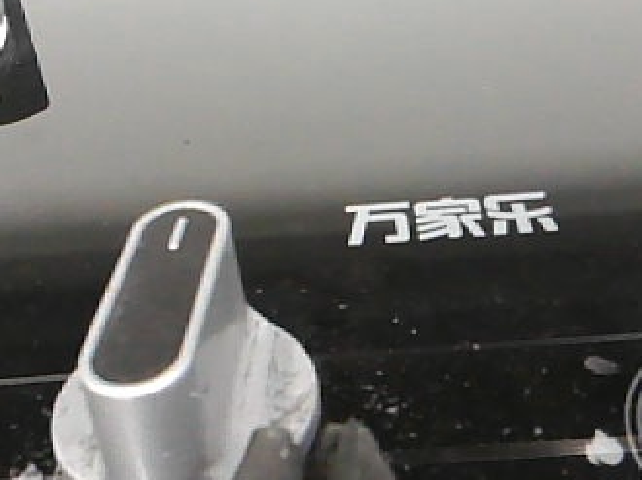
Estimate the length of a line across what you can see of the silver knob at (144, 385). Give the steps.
Physical size ≈ 4.0 cm
Edge pixels: (51, 438), (263, 319)
Apparent size = sqrt((263 - 51)^2 + (438 - 319)^2) = 243 px
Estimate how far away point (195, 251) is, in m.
0.154
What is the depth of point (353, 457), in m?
0.092
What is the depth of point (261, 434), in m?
0.100
